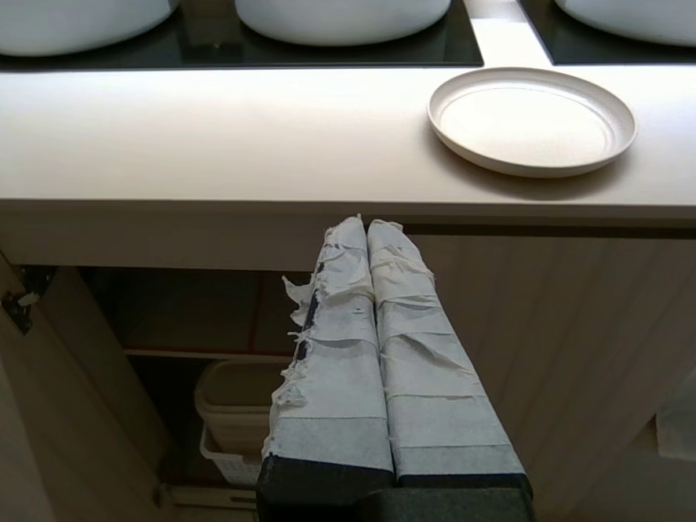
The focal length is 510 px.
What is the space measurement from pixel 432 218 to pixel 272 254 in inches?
6.49

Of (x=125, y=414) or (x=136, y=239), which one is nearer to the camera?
(x=136, y=239)

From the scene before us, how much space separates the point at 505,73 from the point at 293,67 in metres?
0.263

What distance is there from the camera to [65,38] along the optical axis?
26.20 inches

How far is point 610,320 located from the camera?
1.857 feet

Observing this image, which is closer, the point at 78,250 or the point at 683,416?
the point at 78,250

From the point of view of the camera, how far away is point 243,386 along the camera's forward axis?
0.928 meters

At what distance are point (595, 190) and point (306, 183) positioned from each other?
0.264 metres

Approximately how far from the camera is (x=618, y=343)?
0.595m

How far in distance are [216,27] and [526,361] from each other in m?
0.648

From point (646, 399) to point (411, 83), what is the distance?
0.511m

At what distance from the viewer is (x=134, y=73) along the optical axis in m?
0.658

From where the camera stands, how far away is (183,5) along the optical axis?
2.708 feet

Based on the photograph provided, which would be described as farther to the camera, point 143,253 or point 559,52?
point 559,52

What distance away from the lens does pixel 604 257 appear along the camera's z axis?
499mm

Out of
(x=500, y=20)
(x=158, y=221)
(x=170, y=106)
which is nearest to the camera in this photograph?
(x=158, y=221)

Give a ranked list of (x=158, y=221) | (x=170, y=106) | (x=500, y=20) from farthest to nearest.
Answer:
(x=500, y=20)
(x=170, y=106)
(x=158, y=221)

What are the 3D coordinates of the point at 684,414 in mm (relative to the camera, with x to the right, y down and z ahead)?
(524, 241, 810)

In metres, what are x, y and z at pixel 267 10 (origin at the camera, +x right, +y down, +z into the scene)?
(-0.110, -0.336, 0.682)

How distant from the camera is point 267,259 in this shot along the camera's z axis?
1.727 ft

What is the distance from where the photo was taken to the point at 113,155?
52.2 cm

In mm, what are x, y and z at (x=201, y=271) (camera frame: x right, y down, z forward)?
(-287, 22, 973)

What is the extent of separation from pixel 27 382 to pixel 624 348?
2.357ft
